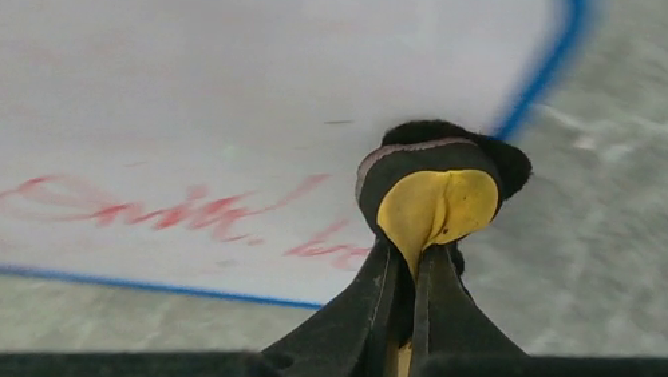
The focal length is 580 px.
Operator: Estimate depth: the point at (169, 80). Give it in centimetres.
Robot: 13.1
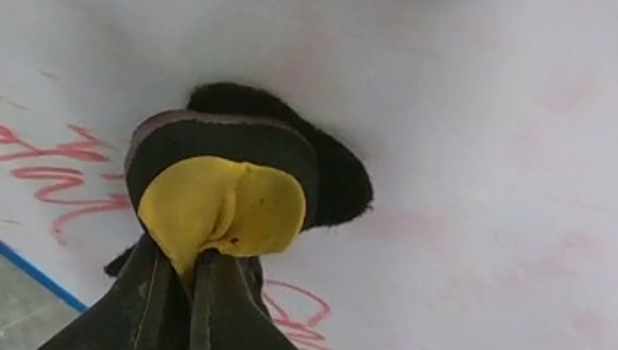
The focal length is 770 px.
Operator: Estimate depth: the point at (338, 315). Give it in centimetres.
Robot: 18.9
